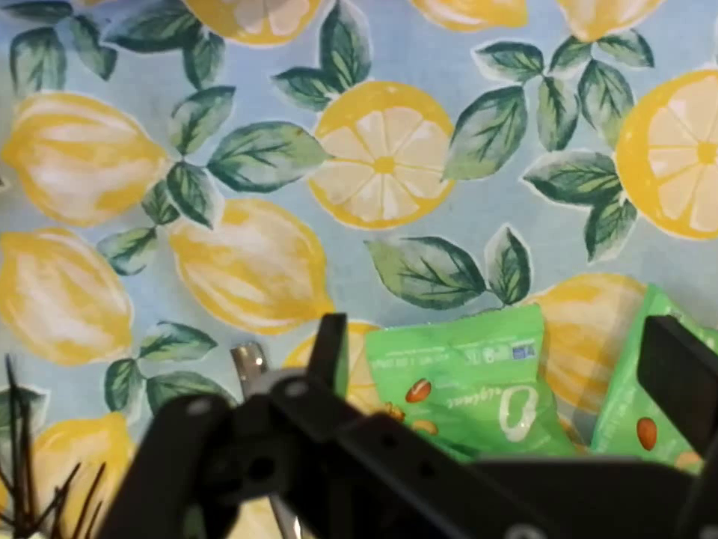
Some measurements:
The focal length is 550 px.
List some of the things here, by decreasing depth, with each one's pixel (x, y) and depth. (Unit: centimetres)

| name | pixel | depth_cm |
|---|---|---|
| silver metal utensil | [250, 362] | 28.0 |
| green snack packet | [472, 386] | 25.2 |

